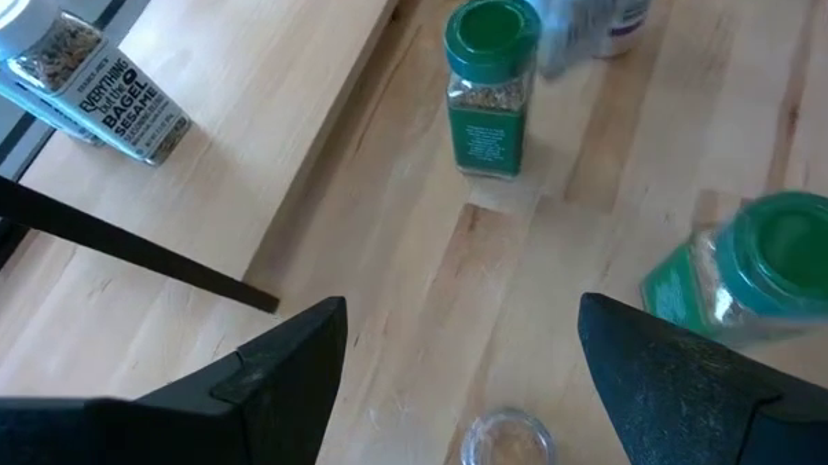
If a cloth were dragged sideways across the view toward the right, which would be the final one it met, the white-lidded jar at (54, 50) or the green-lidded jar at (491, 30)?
the green-lidded jar
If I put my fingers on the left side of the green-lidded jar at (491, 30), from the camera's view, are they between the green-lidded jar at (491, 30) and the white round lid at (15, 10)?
yes
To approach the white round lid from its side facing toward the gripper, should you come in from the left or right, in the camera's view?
right
